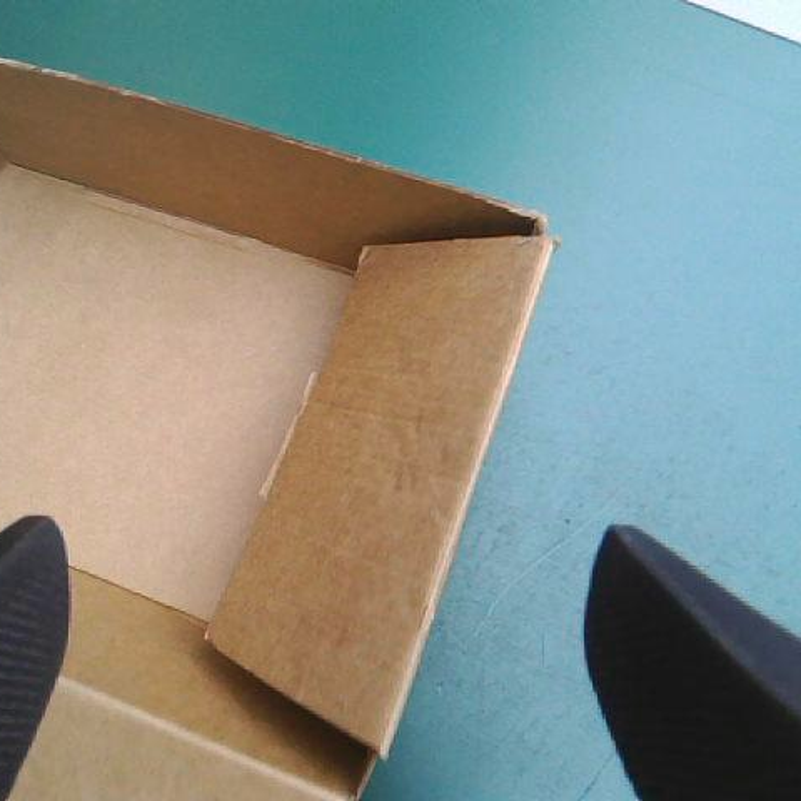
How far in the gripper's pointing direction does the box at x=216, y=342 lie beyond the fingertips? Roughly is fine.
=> 11 inches
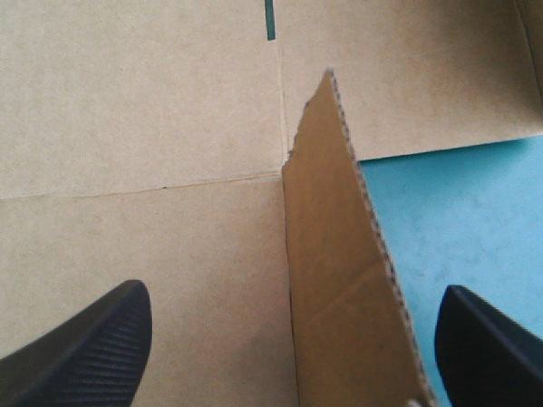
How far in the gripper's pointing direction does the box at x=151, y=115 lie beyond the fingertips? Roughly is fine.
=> 4 inches
